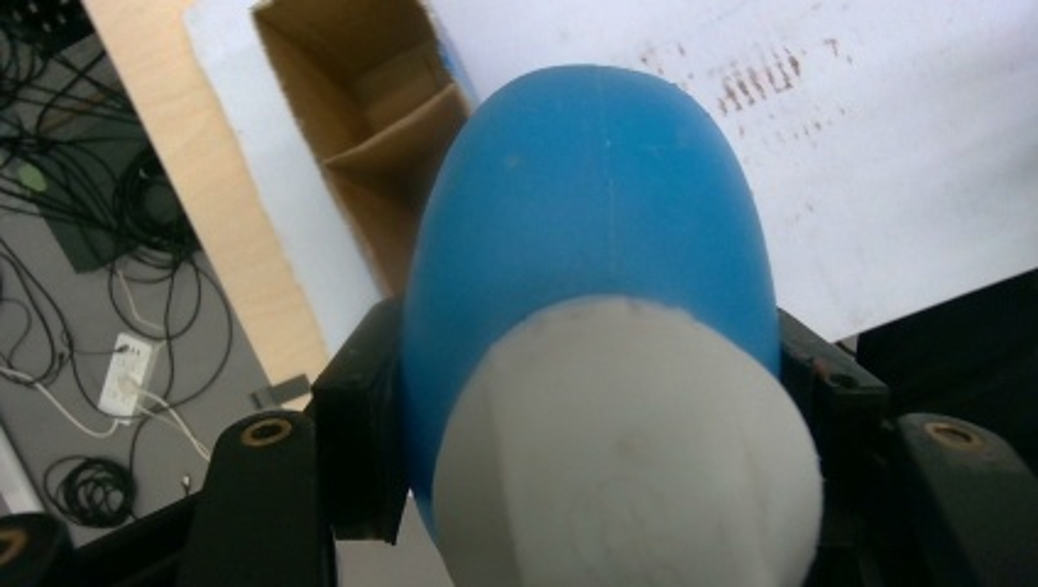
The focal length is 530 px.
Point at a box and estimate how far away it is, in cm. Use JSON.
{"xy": [375, 103], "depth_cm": 47.2}
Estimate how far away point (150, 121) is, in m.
0.503
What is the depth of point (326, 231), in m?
0.488
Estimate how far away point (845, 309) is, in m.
0.470
